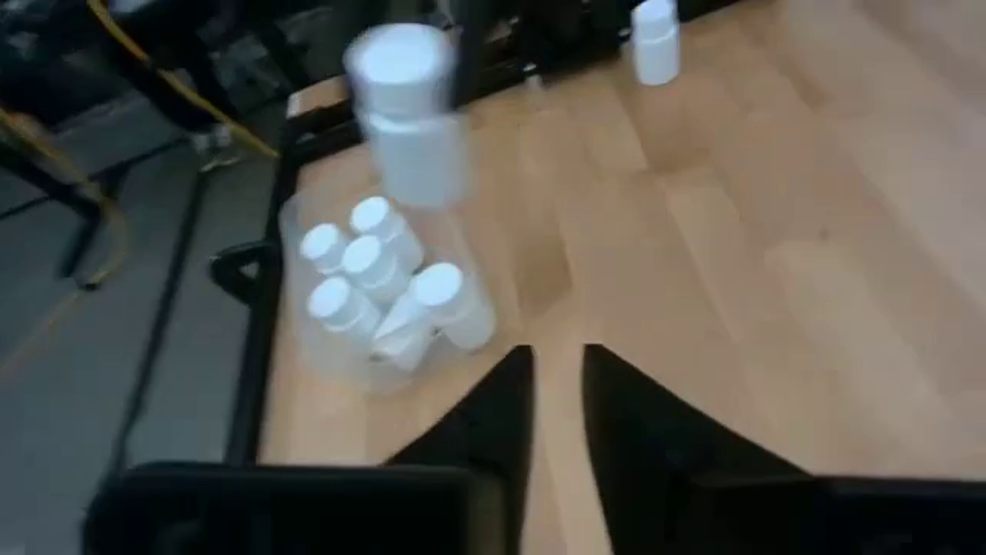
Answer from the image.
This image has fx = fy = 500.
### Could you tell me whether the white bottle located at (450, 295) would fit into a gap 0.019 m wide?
No

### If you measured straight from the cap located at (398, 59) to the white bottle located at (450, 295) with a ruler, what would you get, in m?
About 0.187 m

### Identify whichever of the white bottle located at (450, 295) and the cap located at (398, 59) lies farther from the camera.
The white bottle

